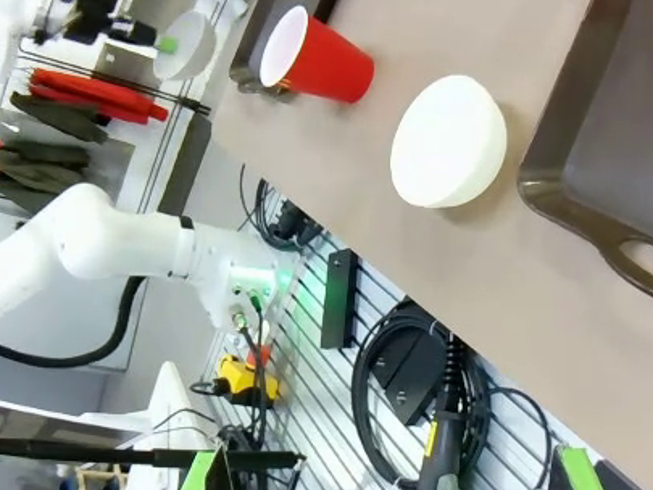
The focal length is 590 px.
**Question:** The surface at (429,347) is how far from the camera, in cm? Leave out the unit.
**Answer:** 67.4

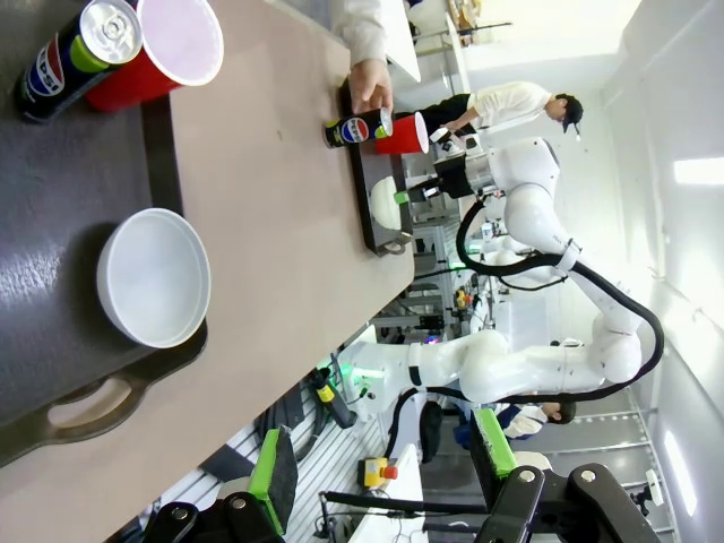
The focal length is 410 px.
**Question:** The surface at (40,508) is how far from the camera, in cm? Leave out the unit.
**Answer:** 23.2

